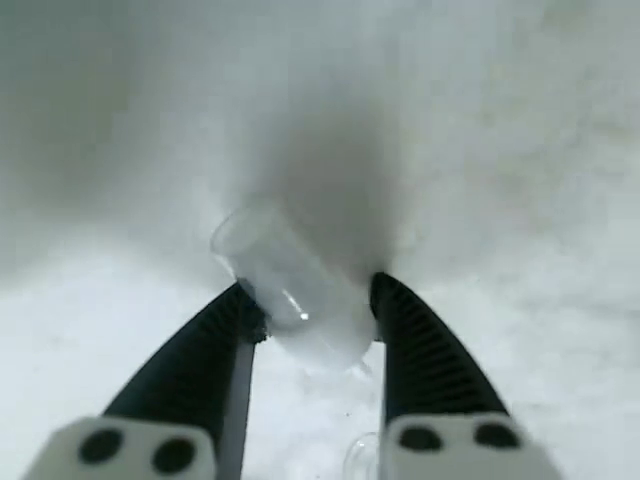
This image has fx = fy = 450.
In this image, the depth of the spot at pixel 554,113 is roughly 11.8cm.
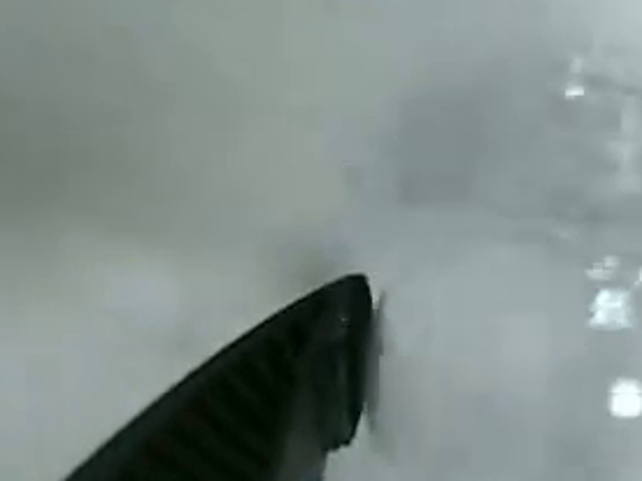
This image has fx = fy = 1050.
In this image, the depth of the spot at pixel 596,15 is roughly 11.7cm.
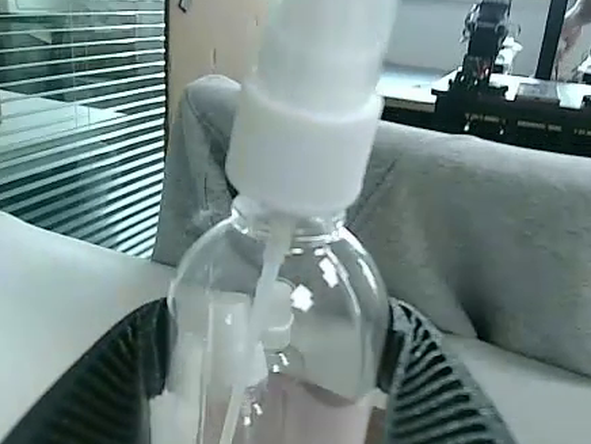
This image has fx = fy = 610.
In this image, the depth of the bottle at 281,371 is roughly 11.9cm.
